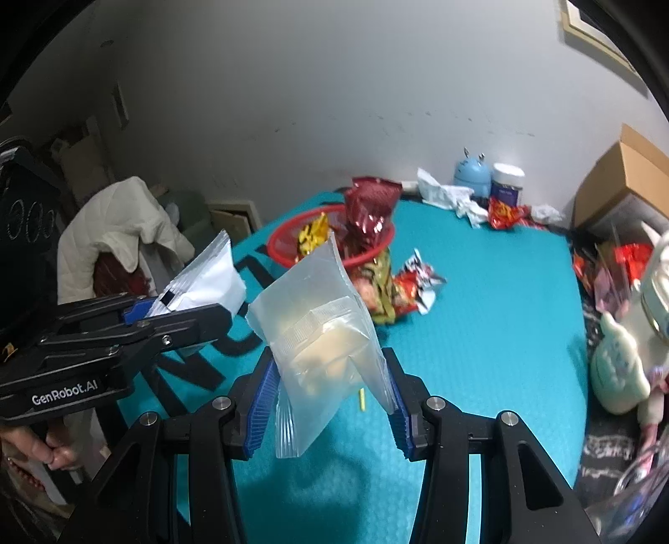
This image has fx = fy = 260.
Prompt: is the red basket at pixel (289, 247) closer than 51 centimetres to the camera
Return a boolean.
Response: true

